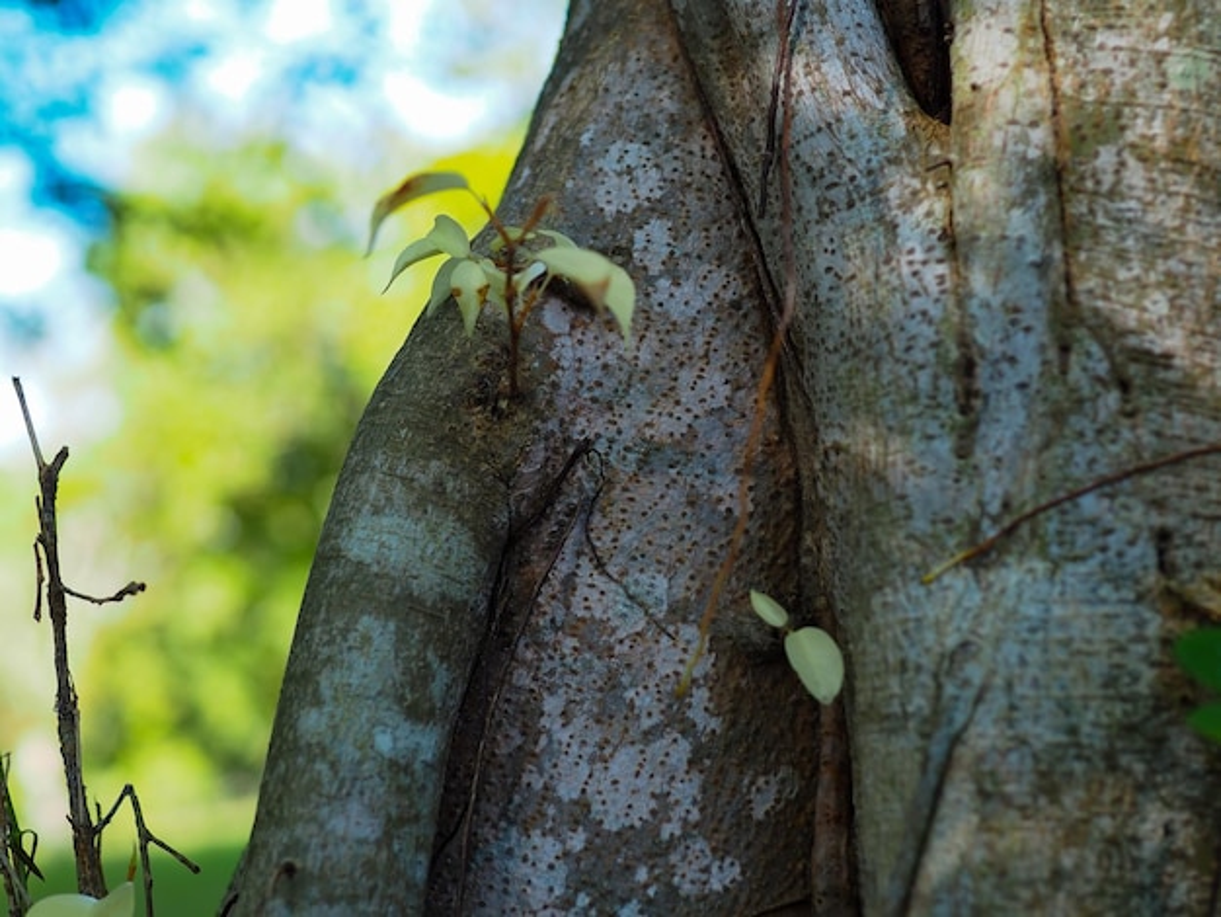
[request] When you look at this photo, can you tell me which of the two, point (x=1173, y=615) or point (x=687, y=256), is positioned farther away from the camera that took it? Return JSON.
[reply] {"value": "point (x=687, y=256)"}
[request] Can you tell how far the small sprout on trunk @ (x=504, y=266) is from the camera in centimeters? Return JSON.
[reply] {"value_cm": 90.6}
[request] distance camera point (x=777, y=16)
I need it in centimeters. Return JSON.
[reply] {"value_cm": 95.0}
